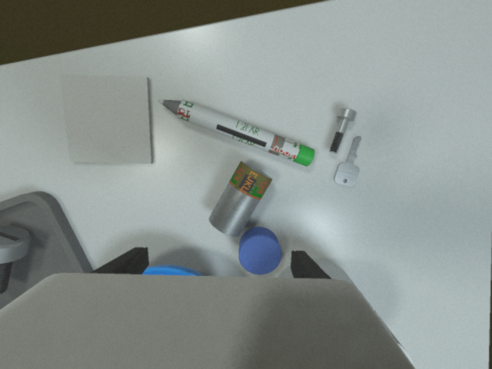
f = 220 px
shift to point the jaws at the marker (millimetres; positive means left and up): (-10, 74)
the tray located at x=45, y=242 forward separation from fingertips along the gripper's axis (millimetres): 86
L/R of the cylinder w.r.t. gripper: right
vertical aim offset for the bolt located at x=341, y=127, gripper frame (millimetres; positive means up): 78
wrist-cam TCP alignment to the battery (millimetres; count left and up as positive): (-9, 18)
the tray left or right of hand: left
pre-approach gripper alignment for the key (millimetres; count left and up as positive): (-112, 41)
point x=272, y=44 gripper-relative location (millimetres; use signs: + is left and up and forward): (-38, 149, 99)
